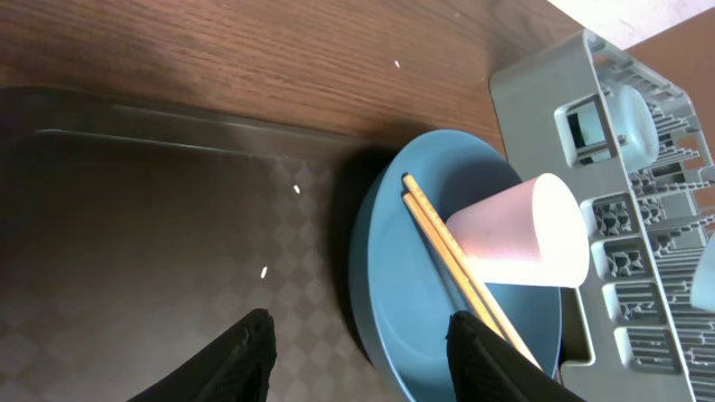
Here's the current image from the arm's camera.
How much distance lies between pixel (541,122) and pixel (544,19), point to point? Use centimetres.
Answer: 31.6
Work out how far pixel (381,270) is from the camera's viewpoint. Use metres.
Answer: 0.249
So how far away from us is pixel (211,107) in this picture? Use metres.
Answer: 0.209
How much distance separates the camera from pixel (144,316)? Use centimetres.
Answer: 16.4
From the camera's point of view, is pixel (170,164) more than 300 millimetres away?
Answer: no
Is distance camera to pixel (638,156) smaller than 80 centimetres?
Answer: yes
